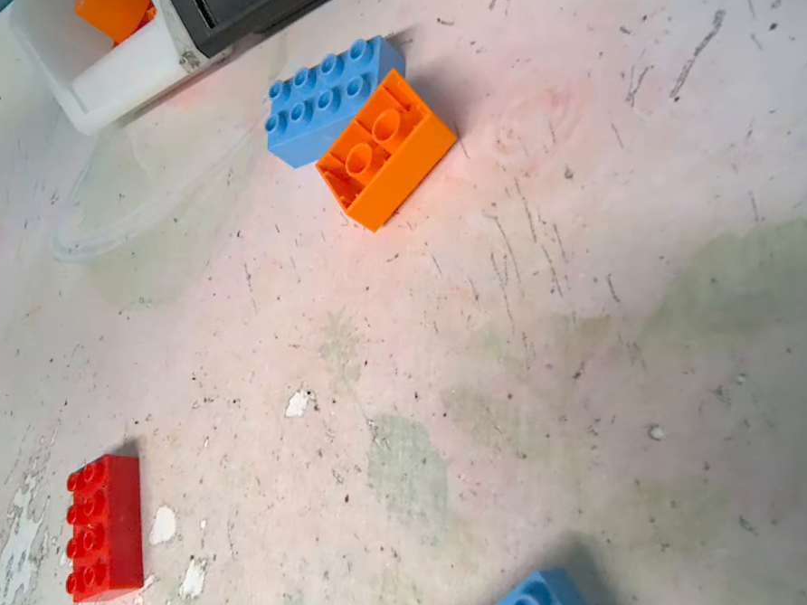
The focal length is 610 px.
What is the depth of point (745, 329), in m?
0.17
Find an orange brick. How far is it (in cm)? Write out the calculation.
Position in the image: (394, 140)
Edges: (350, 124), (419, 183)
Size in the image = sqrt((419 - 350)**2 + (183 - 124)**2) = 91 px
Physical size ~ 3.8 cm
Depth = focal length * physical size / size in the image = 610 * 3.8 / 91 = 25.5 cm
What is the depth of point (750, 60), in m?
0.18
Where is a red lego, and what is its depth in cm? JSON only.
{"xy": [105, 547], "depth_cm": 30.0}
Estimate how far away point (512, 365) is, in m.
0.21
